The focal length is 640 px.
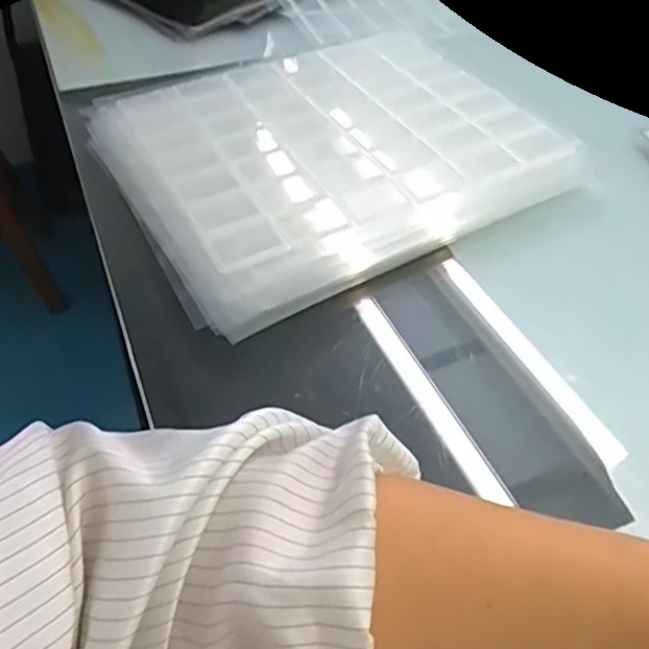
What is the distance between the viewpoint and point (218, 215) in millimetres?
372

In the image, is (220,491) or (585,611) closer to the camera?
(585,611)

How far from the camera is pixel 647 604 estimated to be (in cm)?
17.3

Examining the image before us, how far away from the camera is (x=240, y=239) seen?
360mm

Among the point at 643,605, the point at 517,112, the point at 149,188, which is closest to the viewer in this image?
the point at 643,605

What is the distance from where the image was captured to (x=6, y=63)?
52.94 inches

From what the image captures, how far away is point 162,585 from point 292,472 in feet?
0.167

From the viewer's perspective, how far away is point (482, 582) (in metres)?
0.183

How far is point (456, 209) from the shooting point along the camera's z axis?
1.308 feet

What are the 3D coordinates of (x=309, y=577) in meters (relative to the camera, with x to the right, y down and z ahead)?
(-0.004, 0.070, 0.177)

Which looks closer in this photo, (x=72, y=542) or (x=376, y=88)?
(x=72, y=542)

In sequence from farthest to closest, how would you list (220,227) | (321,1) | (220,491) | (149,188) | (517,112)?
(321,1)
(517,112)
(149,188)
(220,227)
(220,491)

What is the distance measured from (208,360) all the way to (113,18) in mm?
454

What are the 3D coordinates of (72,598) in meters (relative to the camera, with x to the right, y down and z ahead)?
(-0.072, 0.079, 0.185)

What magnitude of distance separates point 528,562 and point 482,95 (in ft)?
1.266

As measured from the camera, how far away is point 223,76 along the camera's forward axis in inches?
20.04

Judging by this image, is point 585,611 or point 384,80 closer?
point 585,611

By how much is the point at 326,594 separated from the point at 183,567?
0.045 meters

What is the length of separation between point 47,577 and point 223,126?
34.0cm

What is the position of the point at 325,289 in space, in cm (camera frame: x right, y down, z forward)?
(0.0, -1.9, 35.3)

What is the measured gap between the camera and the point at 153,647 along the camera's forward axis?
18.9 centimetres

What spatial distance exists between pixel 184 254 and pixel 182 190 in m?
0.049

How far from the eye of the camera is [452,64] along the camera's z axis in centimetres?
51.9
